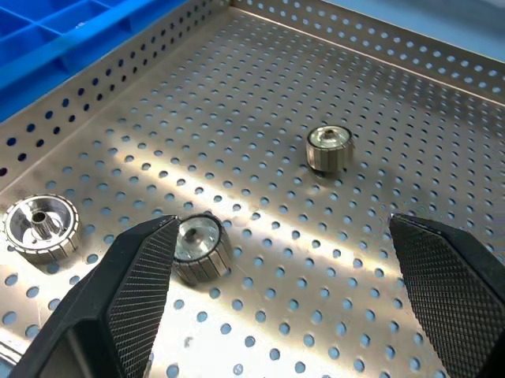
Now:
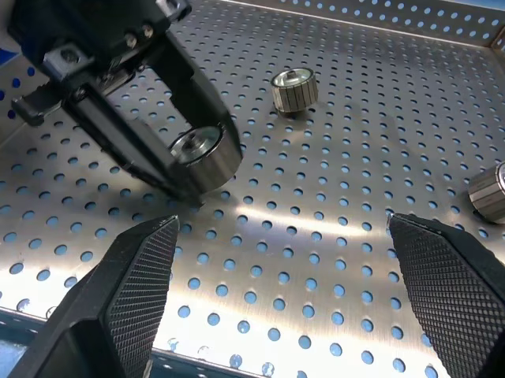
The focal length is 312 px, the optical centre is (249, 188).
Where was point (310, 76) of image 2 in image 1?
[348, 140]
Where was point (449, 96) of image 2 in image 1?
[495, 175]
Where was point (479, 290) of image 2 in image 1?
on the gripper
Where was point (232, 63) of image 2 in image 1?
[275, 100]
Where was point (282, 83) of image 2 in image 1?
[318, 141]
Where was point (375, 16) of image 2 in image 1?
[436, 68]
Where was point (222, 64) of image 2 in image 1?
[265, 99]
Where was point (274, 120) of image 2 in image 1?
[302, 174]
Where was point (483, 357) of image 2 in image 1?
on the gripper
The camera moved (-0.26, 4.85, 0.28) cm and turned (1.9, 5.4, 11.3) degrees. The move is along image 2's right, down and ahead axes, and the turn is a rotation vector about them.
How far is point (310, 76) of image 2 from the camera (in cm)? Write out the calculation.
In image 1: (348, 140)
Lens distortion: small
Corrected for the turn = (348, 140) rotated by (-1.9, -5.4, -11.3) degrees = (306, 136)
Shift in y = 136 - 76 = 60 px
Pixels from centre = 136 - 188 = -52 px
Depth = (focal length * move down - pixels from centre * move ahead) / shift = (312 * 4.85 - (-52) * 0.28) / 60 = (1513.2 - (-14.56)) / 60 = 1527.76 / 60 = 25.5 cm
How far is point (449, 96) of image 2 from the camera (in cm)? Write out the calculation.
In image 1: (495, 175)
Lens distortion: small
Corrected for the turn = (495, 175) rotated by (-1.9, -5.4, -11.3) degrees = (444, 144)
Shift in y = 144 - 96 = 48 px
Pixels from centre = 144 - 188 = -44 px
Depth = (focal length * move down - pixels from centre * move ahead) / shift = (312 * 4.85 - (-44) * 0.28) / 48 = (1513.2 - (-12.32)) / 48 = 1525.52 / 48 = 31.8 cm
